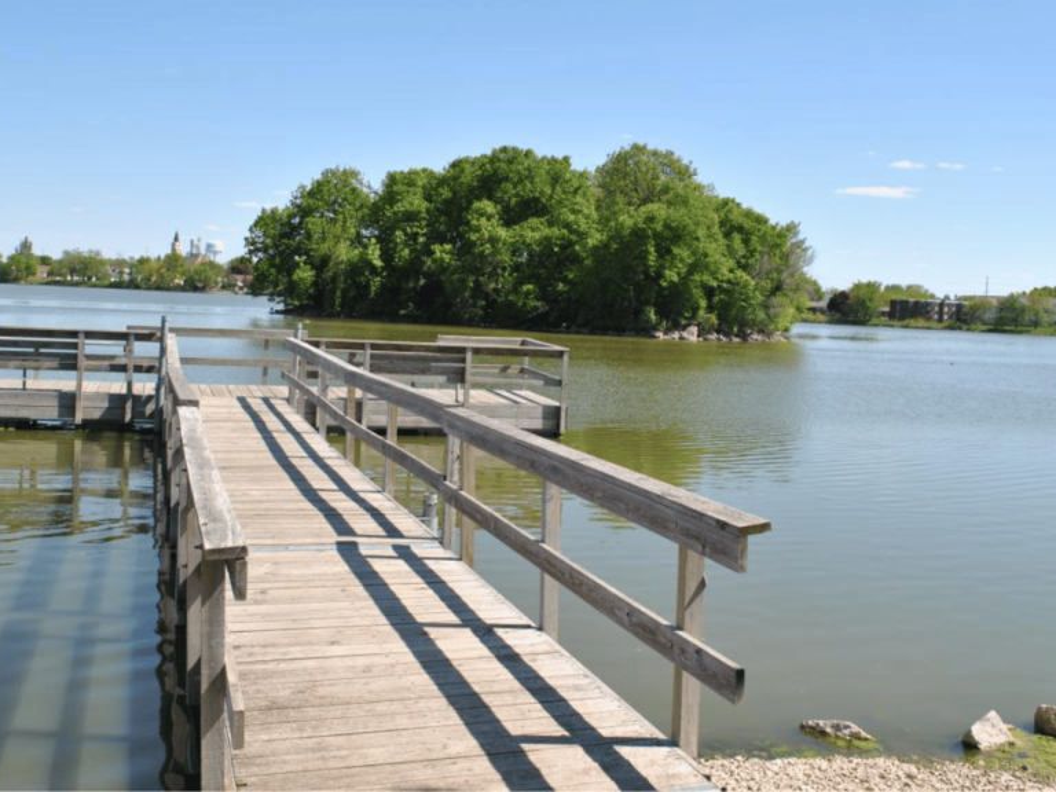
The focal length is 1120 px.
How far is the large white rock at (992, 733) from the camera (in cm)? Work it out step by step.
Opposite edges: (960, 740), (1017, 740)
True size: about 32.0 cm
Size in pixels = 1017 - 960 = 57 px
Depth = focal length * true size / size in pixels = 1120 * 32.0 / 57 = 628.8 cm
